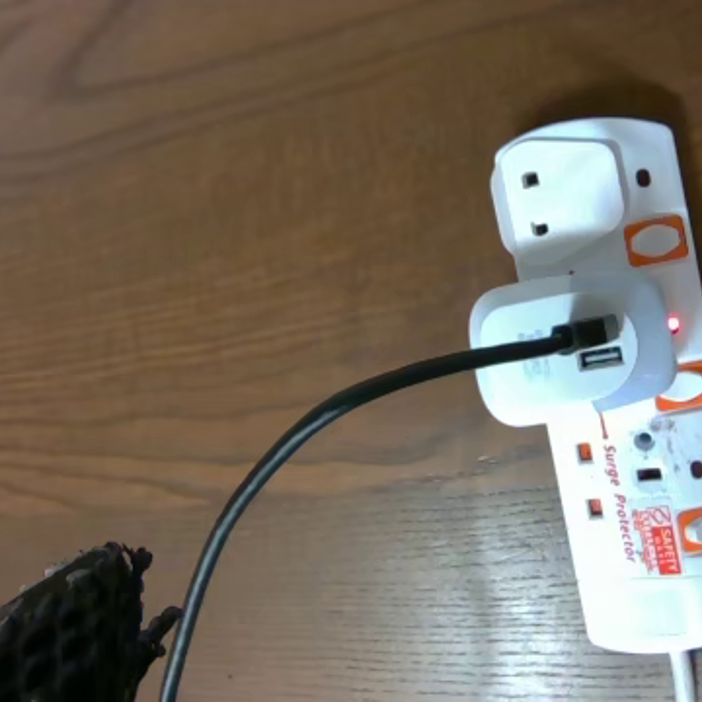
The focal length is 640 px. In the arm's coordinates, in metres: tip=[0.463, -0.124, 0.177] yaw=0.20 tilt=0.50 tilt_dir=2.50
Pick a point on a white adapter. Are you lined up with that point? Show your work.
White adapter: at (589, 205)
Spot straight below the gripper: (575, 416)
Gap right in the picture ≈ 0.004 m
Gap up in the picture ≈ 0.079 m
Picture right, in the arm's axes = (cos(yaw), sin(yaw)) = (cos(0.20), sin(0.20)) = (0.980, 0.199)
Picture up, in the arm's axes = (-sin(yaw), cos(yaw)) = (-0.199, 0.980)
Move = gap right × picture right + gap up × picture up = 0.004 × (0.980, 0.199) + 0.079 × (-0.199, 0.980) = (-0.012, 0.078) m
Goal = tip + move = (0.463, -0.124) + (-0.012, 0.078) = (0.451, -0.046) m
Distance to move = √((-0.012)² + 0.078²) = 0.079 m
Lined up (within 0.02 m)? 0.079 ≥ 0.02, so no
